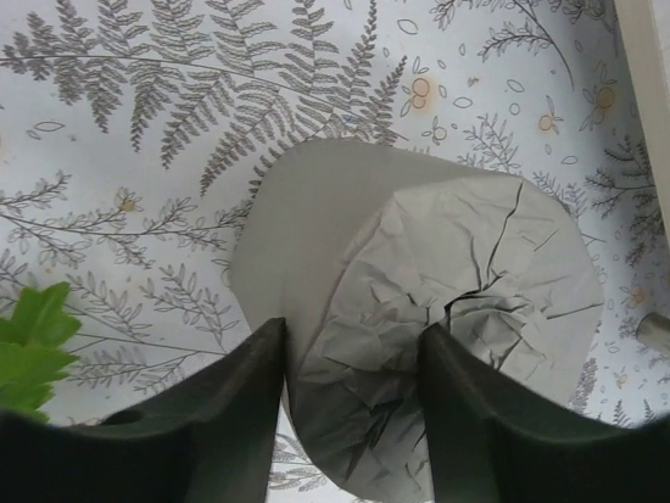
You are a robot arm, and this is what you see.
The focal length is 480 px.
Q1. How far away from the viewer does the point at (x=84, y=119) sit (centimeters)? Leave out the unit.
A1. 18.6

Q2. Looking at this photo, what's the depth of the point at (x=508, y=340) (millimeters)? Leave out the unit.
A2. 137

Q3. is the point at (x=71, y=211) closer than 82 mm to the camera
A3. No.

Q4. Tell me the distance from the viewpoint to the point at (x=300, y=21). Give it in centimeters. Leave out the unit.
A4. 20.1

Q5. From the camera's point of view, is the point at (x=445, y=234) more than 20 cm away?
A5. No.

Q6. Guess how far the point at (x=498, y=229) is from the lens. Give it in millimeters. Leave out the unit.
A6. 131

